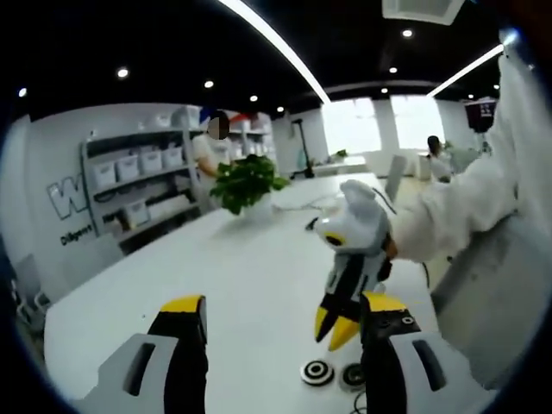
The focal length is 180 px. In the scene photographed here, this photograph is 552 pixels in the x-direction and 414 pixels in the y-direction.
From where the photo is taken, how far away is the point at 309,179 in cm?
185.8

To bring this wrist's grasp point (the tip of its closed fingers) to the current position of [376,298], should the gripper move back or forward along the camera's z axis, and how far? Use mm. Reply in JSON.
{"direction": "back", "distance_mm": 26}

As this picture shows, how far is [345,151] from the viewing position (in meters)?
4.09

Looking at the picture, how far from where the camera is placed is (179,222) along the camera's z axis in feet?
8.06

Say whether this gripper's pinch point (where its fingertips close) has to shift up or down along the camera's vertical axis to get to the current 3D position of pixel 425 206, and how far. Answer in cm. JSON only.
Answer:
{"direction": "up", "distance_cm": 6.6}

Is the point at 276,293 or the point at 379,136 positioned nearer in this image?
the point at 276,293

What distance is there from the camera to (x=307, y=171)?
2154 millimetres

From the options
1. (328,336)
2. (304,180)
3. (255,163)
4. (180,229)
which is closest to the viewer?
(328,336)

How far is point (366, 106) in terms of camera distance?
412.7cm

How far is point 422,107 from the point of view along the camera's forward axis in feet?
10.97

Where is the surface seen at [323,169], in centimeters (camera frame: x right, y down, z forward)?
(81.9, -80.4, 335.2)

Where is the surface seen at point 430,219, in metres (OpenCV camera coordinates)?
(0.200, 0.010, 0.185)

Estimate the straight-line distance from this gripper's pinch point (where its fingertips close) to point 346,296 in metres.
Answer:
0.12

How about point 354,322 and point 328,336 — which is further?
point 328,336

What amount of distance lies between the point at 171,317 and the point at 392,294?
349 mm

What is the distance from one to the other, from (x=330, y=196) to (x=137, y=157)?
2075mm

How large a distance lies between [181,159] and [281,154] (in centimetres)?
328.6

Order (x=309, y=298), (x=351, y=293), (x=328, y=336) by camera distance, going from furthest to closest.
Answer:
(x=309, y=298)
(x=328, y=336)
(x=351, y=293)

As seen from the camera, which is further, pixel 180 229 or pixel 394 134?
pixel 394 134

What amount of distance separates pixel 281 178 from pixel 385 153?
4775 millimetres

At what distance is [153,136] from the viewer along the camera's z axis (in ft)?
5.95

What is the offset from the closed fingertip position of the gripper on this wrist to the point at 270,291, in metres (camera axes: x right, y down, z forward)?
(-0.026, 0.114, 0.259)

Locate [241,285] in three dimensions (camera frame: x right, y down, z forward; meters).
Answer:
(-0.092, 0.177, 0.406)

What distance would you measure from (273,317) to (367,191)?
266mm

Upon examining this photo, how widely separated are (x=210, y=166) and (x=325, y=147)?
419.6 cm

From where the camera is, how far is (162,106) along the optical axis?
7.216ft

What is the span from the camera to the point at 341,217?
0.615 ft
